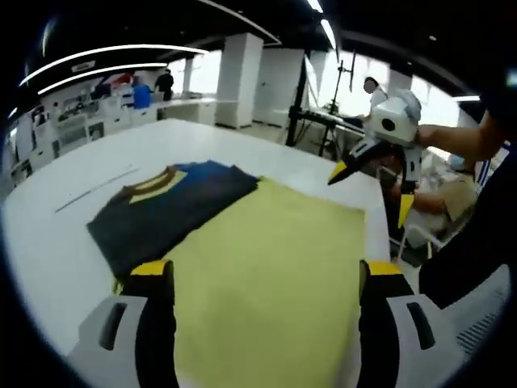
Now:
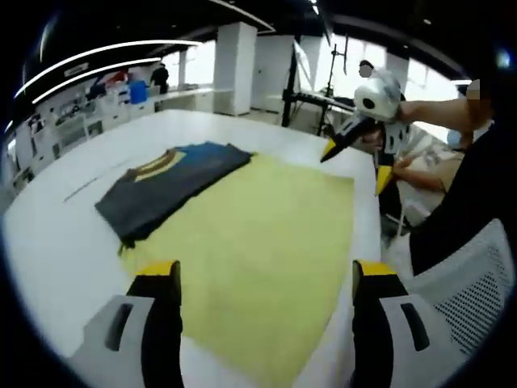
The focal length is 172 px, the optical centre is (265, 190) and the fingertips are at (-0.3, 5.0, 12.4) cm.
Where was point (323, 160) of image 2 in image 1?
[330, 183]
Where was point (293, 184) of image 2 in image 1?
[304, 217]
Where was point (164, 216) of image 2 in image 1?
[162, 251]
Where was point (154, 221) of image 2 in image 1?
[151, 256]
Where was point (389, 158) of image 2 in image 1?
[410, 186]
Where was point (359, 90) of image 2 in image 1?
[378, 109]
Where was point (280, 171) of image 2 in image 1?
[289, 200]
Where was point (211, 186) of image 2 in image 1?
[213, 217]
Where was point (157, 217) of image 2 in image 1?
[154, 252]
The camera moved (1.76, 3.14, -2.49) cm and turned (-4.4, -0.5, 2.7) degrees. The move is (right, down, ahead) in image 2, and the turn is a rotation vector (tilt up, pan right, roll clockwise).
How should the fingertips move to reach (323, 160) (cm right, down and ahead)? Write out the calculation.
Same point in image 1: (330, 183)
Lens distortion: small
With the camera's turn undone = (330, 183) rotated by (4.4, 0.5, -2.7) degrees = (331, 167)
Disparity in x = 331 - 323 = 8 px, too small to triangulate
Depth by eye: about 31.5 cm
Right of the camera: about 11.2 cm
Down from the camera: about -5.7 cm
From the fingertips = (right, down, depth) - fingertips = (11.2, -5.7, 31.5) - (-0.3, 5.0, 12.4) = (11.5, -10.7, 19.1) cm
Between the fingers? no
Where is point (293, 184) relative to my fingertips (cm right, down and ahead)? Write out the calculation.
Same point in image 1: (304, 217)
Lens distortion: small
With the camera's turn undone = (304, 217) rotated by (4.4, 0.5, -2.7) degrees = (306, 202)
Disparity in y = 202 - 184 = 18 px
Pixels from centre = 202 - 190 = 12 px
Depth = (focal length * move down - pixels from centre * move ahead) / disparity = (172 * 3.14 - 12 * (-2.49)) / 18 = (540.08 - (-29.88)) / 18 = 569.96 / 18 = 31.7 cm
Right of the camera = (x - centre x) * depth / focal length = (293 - 265) * 31.7 / 172 = 5.2 cm
Down from the camera = (y - centre y) * depth / focal length = (184 - 190) * 31.7 / 172 = -1.1 cm
From the fingertips = (right, down, depth) - fingertips = (5.2, -1.1, 31.7) - (-0.3, 5.0, 12.4) = (5.5, -6.1, 19.3) cm
Between the fingers? no
